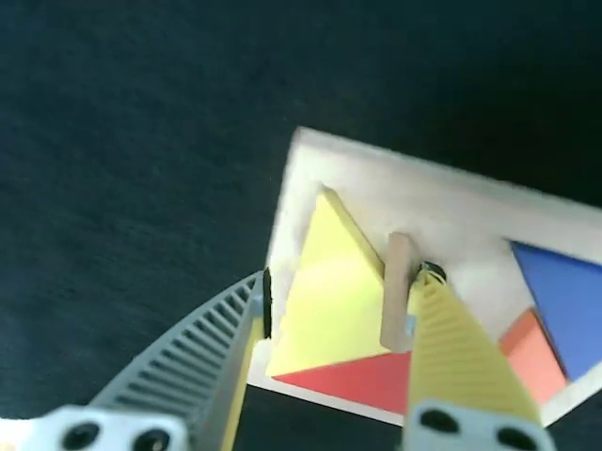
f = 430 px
Depth of the seated yellow triangle @ (x=330, y=301) from the viewer (metres)? Digits only. -> 0.139
Can you tell how far the spot at pixel (x=200, y=64) is from the camera (metres)? Digits only. -> 0.104
What is the depth value of the spot at pixel (x=558, y=238) (metres)? Digits only. -> 0.107
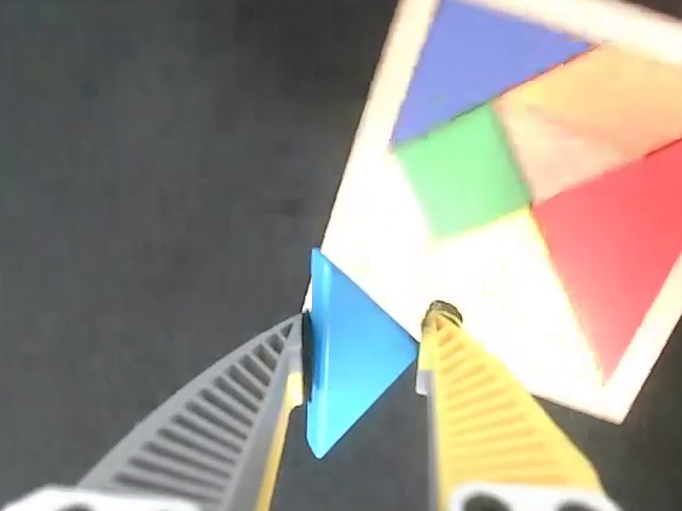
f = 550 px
Depth of the spot at pixel (x=525, y=282) from the viewer (metres)? Digits only. -> 0.185
Can you tell how far the spot at pixel (x=16, y=318) is from the camera (metres)? Digits only. -> 0.222
What is the depth value of the spot at pixel (x=426, y=57) (metres)? Digits only. -> 0.165
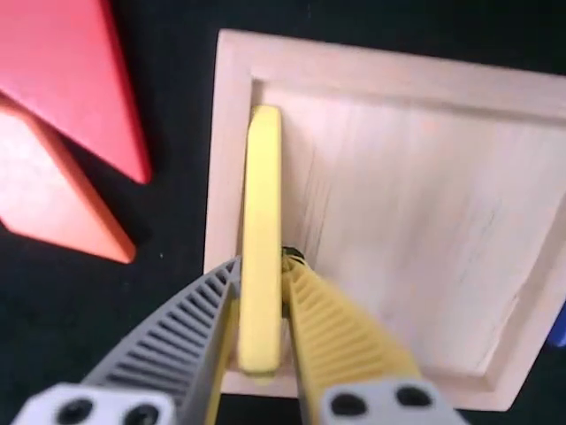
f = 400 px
Depth of the square wooden tray @ (x=371, y=68) from the viewer (metres)? Digits only. -> 0.106
Can you tell how far the spot at pixel (x=13, y=76) is from the camera (metres)? Digits only. -> 0.103
What is the depth value of the red triangle @ (x=71, y=80) (metres)? Digits only. -> 0.103
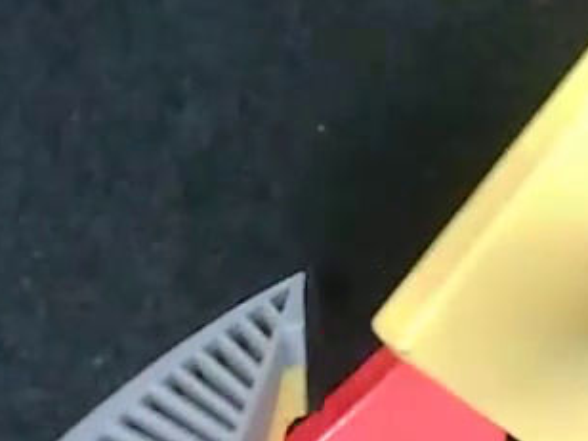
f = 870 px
Depth of the spot at pixel (x=6, y=296) from the viewer (metres)? Digits only. -> 0.124
Can you tell how far the spot at pixel (x=459, y=96) is from the camera (metres)? Digits only. -> 0.112
What is the depth value of the spot at pixel (x=25, y=104) (metres)? Digits only. -> 0.115
